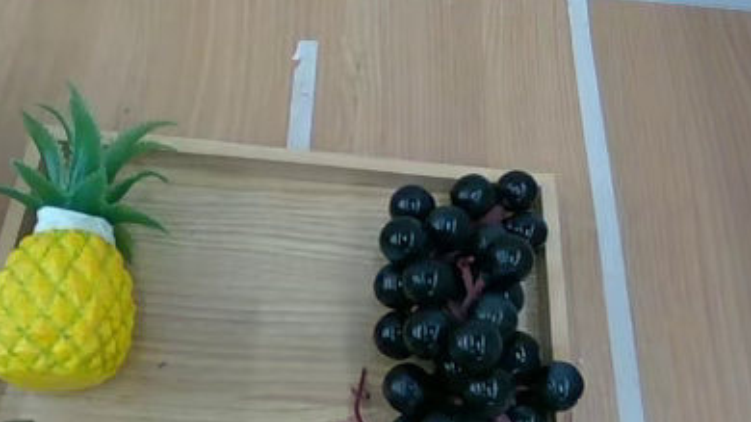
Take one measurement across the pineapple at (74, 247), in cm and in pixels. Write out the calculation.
Real size: about 11.7 cm
Edge pixels: (64, 391), (85, 104)
Size in pixels = sqrt((85 - 64)^2 + (391 - 104)^2) = 288 px
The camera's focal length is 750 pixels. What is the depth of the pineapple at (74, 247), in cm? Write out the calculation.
Depth = focal length * real size / size in pixels = 750 * 11.7 / 288 = 30.5 cm
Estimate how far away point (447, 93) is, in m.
0.420
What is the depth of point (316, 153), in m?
0.368
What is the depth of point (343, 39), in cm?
43.2
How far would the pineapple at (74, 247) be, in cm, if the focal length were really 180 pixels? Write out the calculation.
Depth = focal length * real size / size in pixels = 180 * 11.7 / 288 = 7.3 cm
